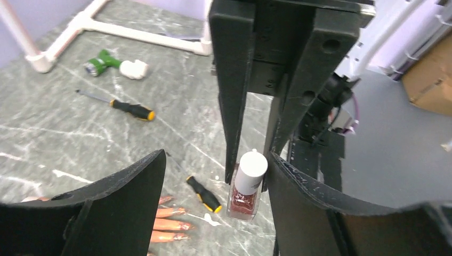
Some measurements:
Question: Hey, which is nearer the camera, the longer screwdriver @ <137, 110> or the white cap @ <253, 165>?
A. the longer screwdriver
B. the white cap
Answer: B. the white cap

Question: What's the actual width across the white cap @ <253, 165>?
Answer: 0.015 m

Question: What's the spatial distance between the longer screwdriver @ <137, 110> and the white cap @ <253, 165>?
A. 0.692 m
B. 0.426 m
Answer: B. 0.426 m

